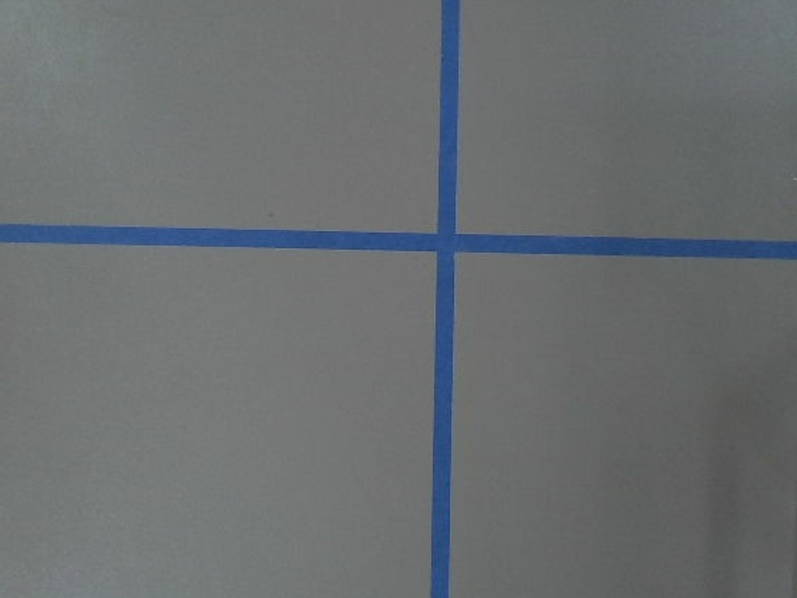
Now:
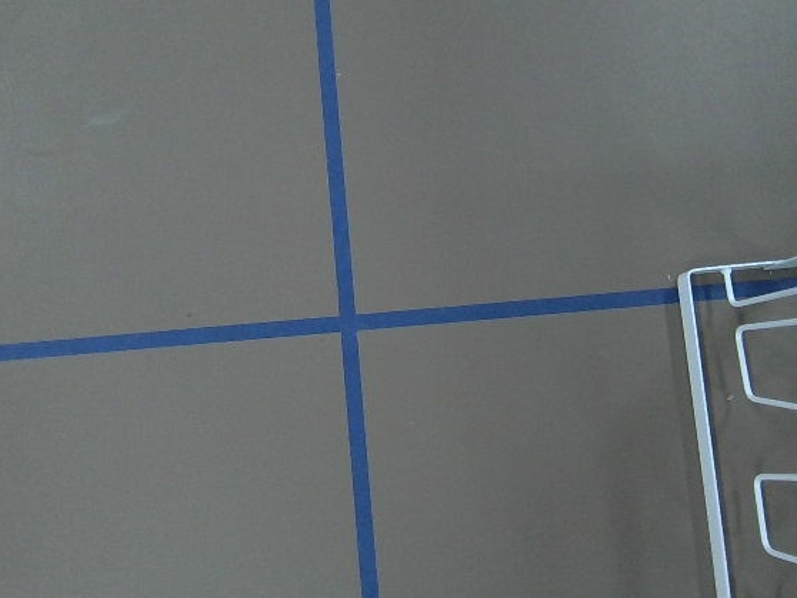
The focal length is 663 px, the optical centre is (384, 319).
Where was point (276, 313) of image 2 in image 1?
[367, 223]
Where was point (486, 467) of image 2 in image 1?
[580, 416]
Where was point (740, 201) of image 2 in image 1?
out of view
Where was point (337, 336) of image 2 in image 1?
[433, 255]
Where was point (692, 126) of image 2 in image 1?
out of view
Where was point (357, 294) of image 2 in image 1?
[459, 212]
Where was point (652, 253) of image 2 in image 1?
[795, 200]
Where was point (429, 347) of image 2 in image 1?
[533, 279]
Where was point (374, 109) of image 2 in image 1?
[502, 0]
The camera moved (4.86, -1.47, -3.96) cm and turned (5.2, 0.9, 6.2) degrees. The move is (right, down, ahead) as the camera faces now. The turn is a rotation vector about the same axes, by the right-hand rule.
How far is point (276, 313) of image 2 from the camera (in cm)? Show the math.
Same point in image 1: (367, 223)
Lens distortion: small
Without the rotation = (367, 223) rotated by (-5.2, -0.9, -6.2) degrees = (350, 287)
Shift in x = 350 - 276 = 74 px
Pixels from centre = 350 - 384 = -34 px
Depth = (focal length * move right - pixels from centre * move ahead) / shift = (663 * 4.86 - (-34) * (-3.96)) / 74 = (3222.18 - 134.64) / 74 = 3087.54 / 74 = 41.7 cm
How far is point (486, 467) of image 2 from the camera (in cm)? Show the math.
Same point in image 1: (580, 416)
Lens distortion: small
Without the rotation = (580, 416) rotated by (-5.2, -0.9, -6.2) degrees = (584, 456)
Shift in x = 584 - 486 = 98 px
Pixels from centre = 584 - 384 = 200 px
Depth = (focal length * move right - pixels from centre * move ahead) / shift = (663 * 4.86 - 200 * (-3.96)) / 98 = (3222.18 - (-792)) / 98 = 4014.18 / 98 = 41.0 cm
